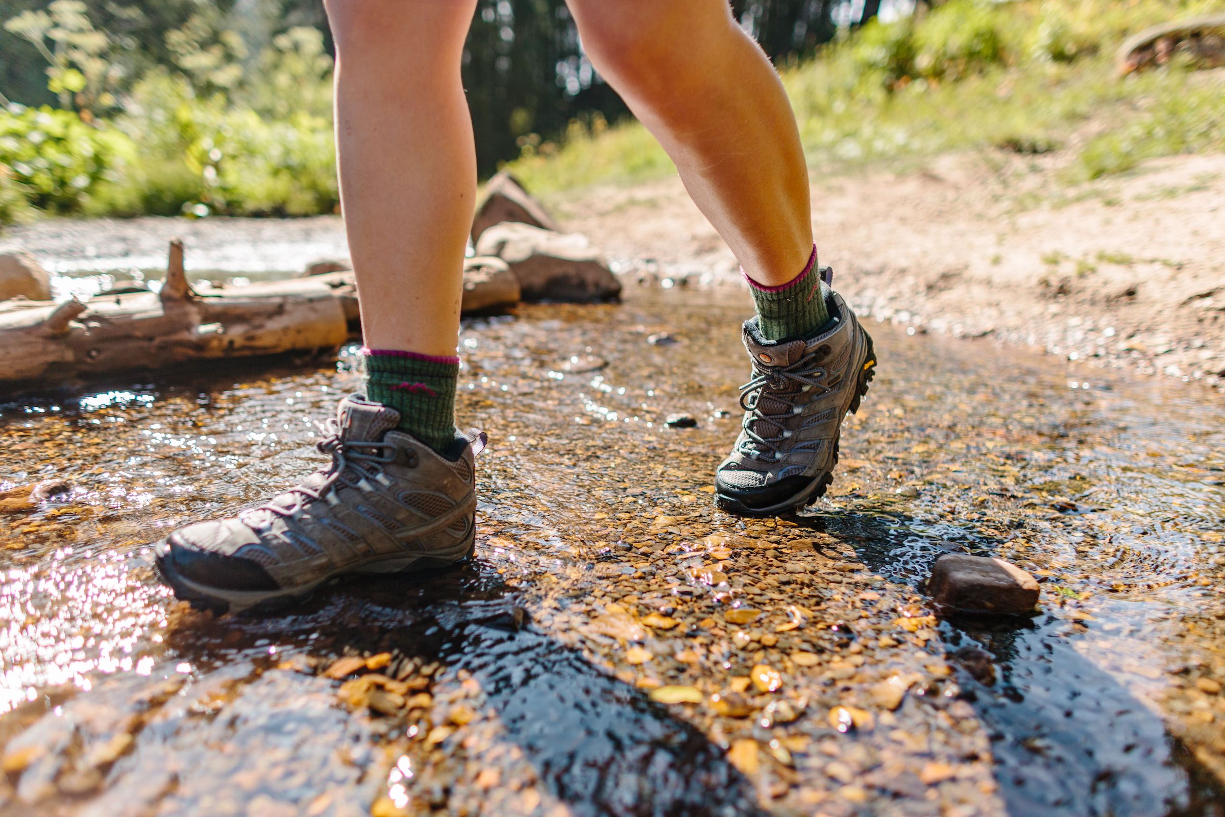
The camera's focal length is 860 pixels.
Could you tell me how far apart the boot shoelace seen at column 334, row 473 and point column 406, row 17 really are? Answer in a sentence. The boot shoelace seen at column 334, row 473 and point column 406, row 17 sit about 370 millimeters from each other.
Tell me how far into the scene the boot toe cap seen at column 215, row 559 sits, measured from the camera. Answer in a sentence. The estimated depth of the boot toe cap seen at column 215, row 559 from the camera is 664 millimeters.
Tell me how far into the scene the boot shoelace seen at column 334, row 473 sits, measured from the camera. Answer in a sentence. From the lens, the boot shoelace seen at column 334, row 473 is about 728 millimeters away.
